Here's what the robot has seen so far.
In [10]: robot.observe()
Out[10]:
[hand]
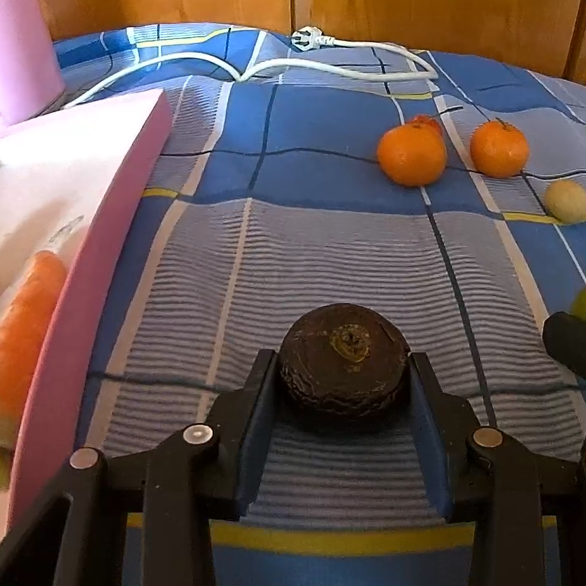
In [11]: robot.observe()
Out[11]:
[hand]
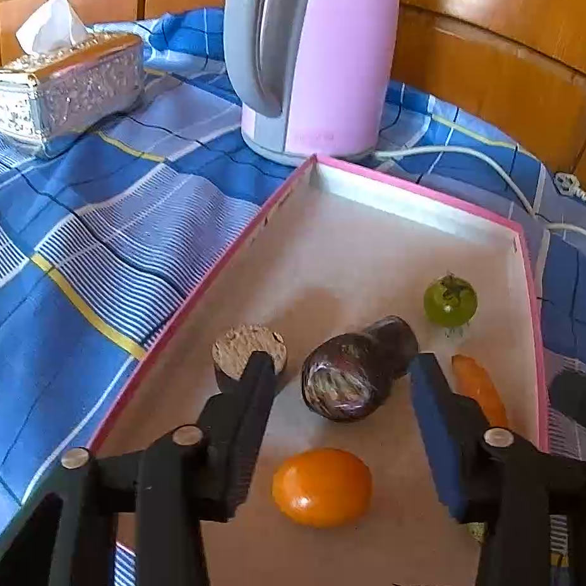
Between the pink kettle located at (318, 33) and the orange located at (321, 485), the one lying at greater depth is the pink kettle.
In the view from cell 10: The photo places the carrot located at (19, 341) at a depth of nine centimetres.
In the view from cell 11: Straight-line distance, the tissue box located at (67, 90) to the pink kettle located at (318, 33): twenty-six centimetres.
